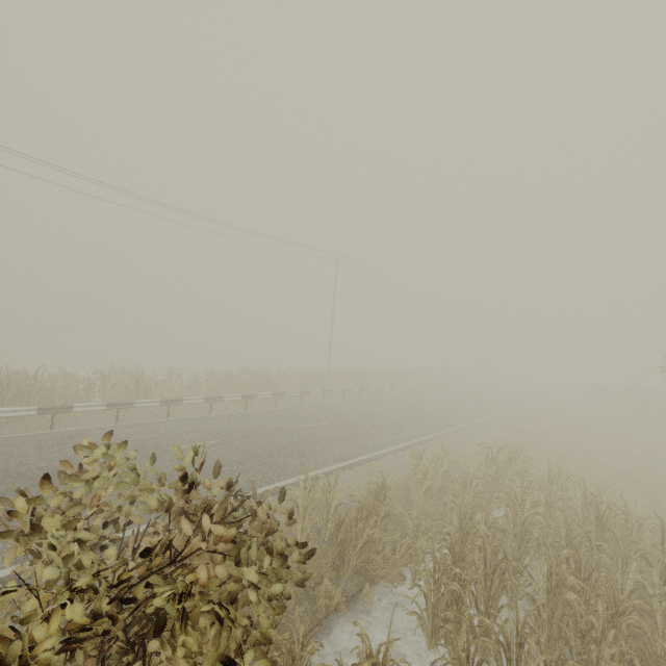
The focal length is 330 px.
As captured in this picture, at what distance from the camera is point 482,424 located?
69.5ft

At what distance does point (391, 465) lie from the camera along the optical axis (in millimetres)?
12742

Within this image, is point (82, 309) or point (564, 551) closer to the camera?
point (564, 551)

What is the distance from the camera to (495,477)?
33.7ft

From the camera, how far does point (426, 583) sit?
5691 mm

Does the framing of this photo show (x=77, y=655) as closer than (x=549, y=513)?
Yes

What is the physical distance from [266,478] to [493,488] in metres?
7.00

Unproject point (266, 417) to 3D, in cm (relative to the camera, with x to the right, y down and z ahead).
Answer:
(-322, 413, 1620)

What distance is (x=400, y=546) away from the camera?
791cm

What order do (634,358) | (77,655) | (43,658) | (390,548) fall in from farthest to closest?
(634,358) → (390,548) → (77,655) → (43,658)

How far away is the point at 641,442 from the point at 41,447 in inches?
1207

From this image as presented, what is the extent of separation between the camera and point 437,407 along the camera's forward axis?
80.0 feet

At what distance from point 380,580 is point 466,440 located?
12.4m

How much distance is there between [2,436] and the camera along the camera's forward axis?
1062 cm

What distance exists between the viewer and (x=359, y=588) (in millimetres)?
6609

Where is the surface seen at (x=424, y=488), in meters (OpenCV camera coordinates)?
(2.52, 4.30, 9.21)

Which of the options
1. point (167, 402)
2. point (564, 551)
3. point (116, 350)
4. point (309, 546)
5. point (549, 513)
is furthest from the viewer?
point (116, 350)

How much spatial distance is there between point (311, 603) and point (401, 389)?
87.3 ft

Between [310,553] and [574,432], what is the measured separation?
78.5 ft

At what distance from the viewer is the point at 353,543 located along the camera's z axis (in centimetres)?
630

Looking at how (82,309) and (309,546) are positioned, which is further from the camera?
(82,309)
